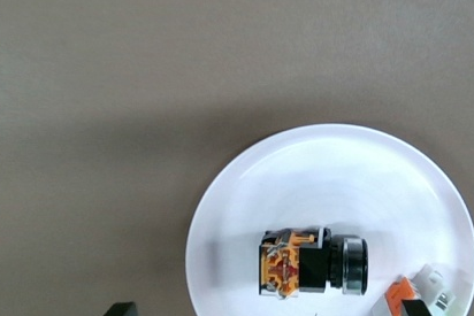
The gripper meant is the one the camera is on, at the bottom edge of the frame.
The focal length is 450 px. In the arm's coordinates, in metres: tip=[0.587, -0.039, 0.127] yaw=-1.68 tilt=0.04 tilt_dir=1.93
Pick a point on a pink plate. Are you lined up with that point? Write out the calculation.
Pink plate: pixel (320, 168)
Spot straight below the gripper: (287, 209)
Gap right in the image ≈ 0.021 m
Gap up in the image ≈ 0.027 m
Image right, in the arm's axes = (cos(yaw), sin(yaw)) = (cos(-1.68), sin(-1.68)) = (-0.109, -0.994)
Image up, in the arm's axes = (-sin(yaw), cos(yaw)) = (0.994, -0.109)
Move = gap right × image right + gap up × image up = 0.021 × (-0.109, -0.994) + 0.027 × (0.994, -0.109) = (0.025, -0.024) m
Goal = tip + move = (0.587, -0.039) + (0.025, -0.024) = (0.612, -0.063) m
Distance to move = √(0.025² + (-0.024)²) = 0.035 m
Lined up (within 0.02 m)? 0.035 ≥ 0.02, so no
